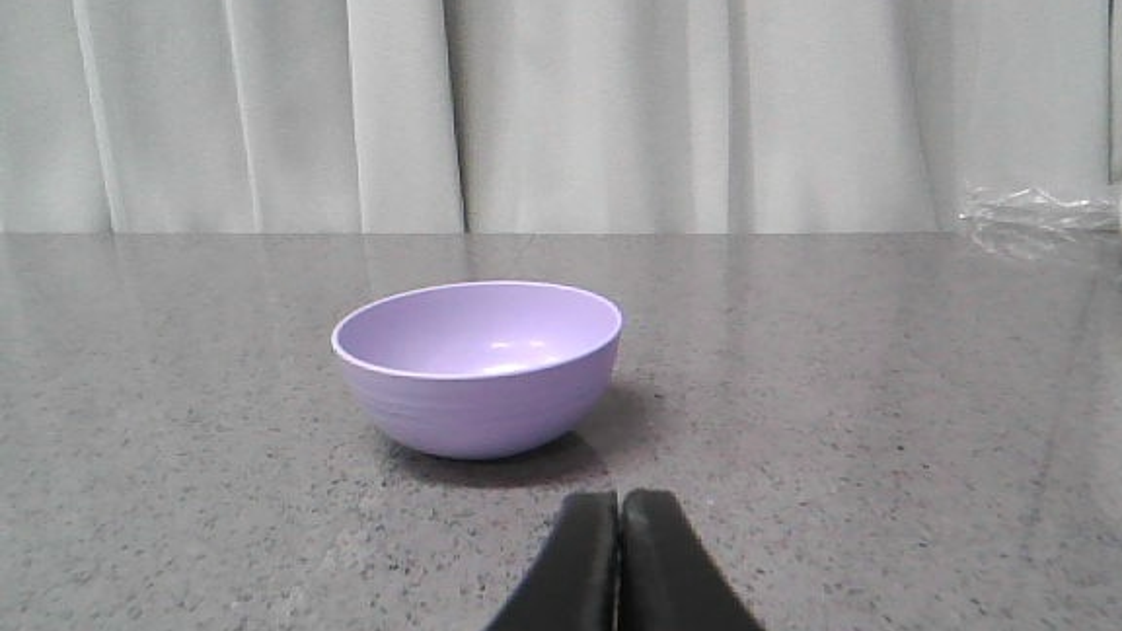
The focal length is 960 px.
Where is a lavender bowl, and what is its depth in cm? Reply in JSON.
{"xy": [517, 341], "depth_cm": 50.1}
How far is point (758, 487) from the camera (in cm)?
41.2
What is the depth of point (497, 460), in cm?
43.8
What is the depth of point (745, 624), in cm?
8.6
